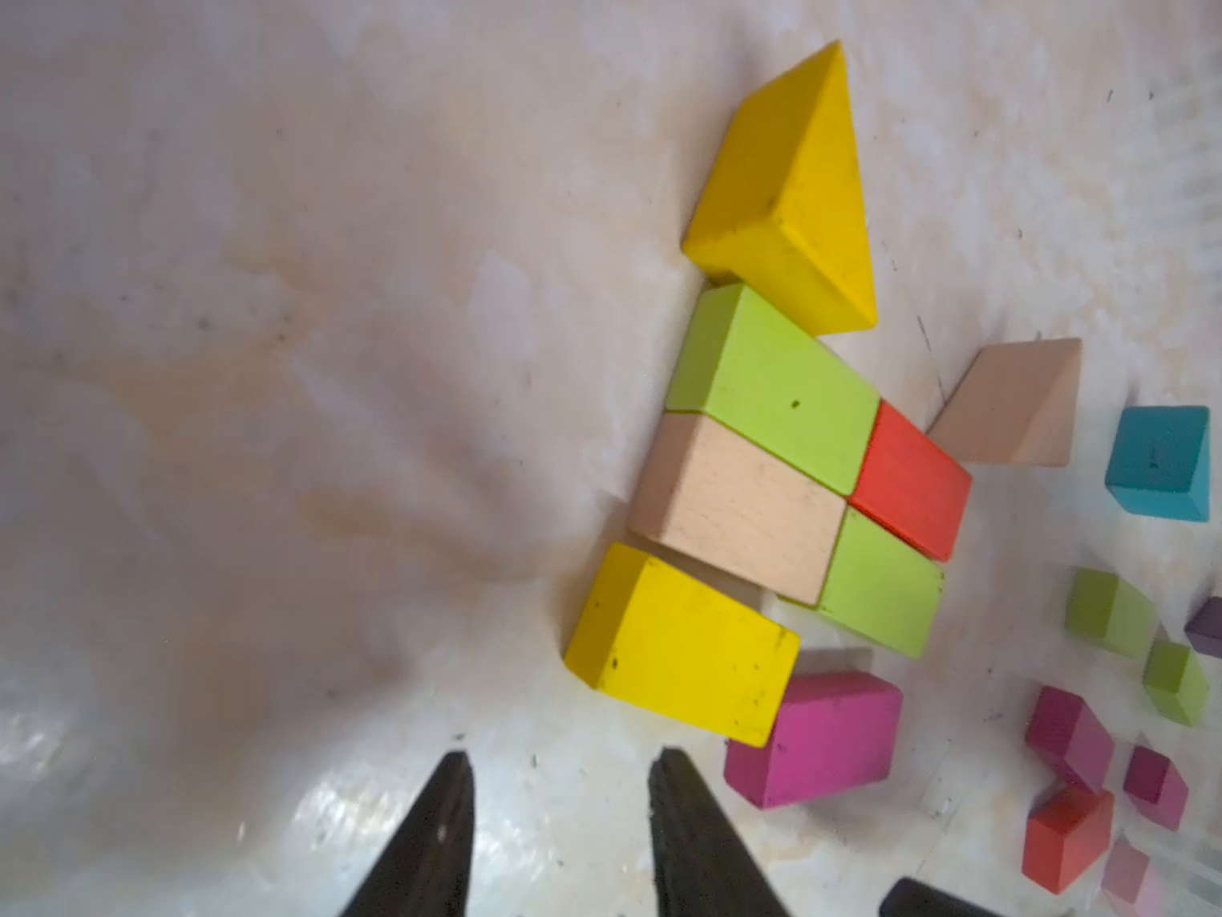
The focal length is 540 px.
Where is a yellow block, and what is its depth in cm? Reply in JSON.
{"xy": [677, 650], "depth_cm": 12.5}
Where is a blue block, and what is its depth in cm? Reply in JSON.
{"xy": [1158, 469], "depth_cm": 26.0}
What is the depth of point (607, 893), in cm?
14.1
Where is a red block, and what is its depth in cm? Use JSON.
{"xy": [912, 486], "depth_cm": 16.5}
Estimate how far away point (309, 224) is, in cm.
9.4
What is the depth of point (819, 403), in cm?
14.1
